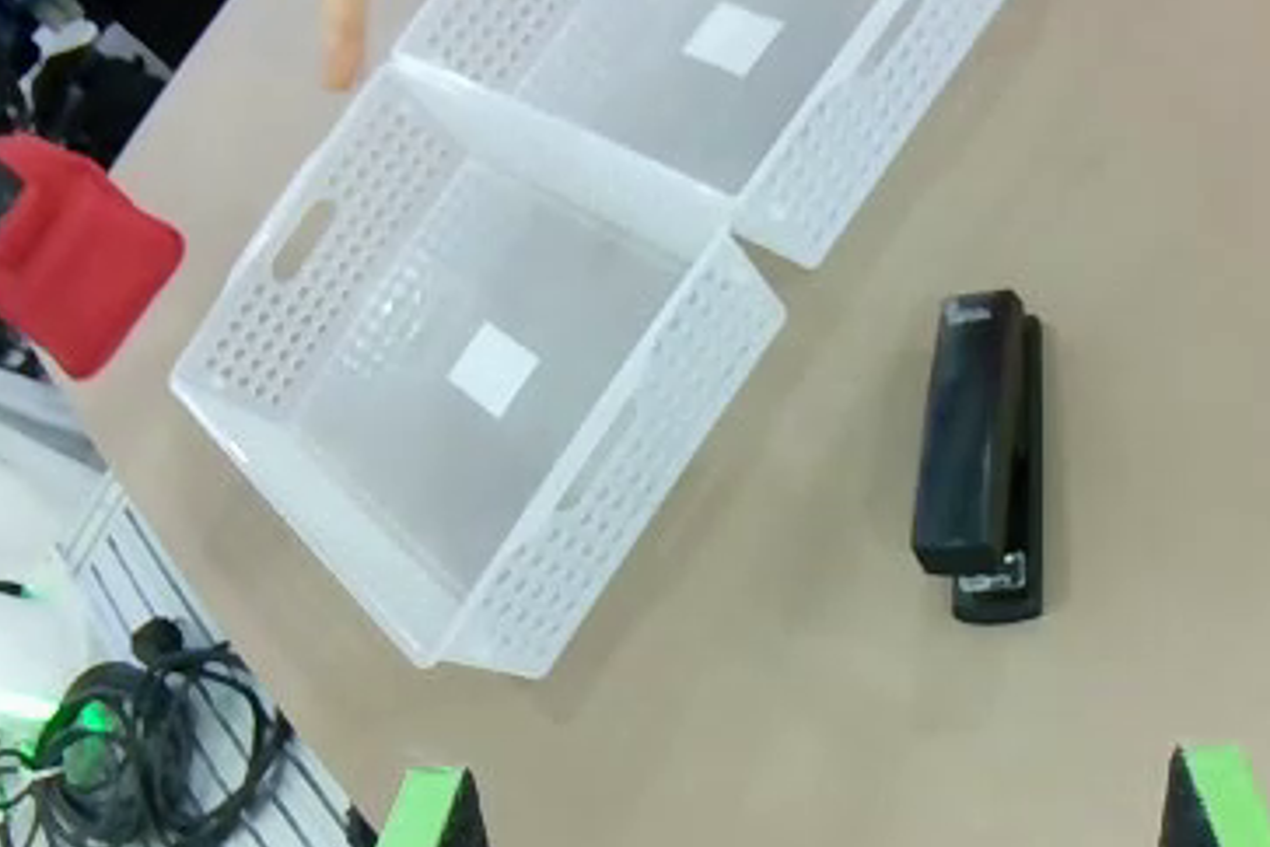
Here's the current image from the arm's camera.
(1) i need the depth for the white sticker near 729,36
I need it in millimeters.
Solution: 634 millimeters.
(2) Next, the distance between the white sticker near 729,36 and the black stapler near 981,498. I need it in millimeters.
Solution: 330 millimeters.
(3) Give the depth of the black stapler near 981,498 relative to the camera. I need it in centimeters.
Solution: 41.2 centimeters.
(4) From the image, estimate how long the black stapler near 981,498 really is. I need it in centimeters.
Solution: 11.8 centimeters.
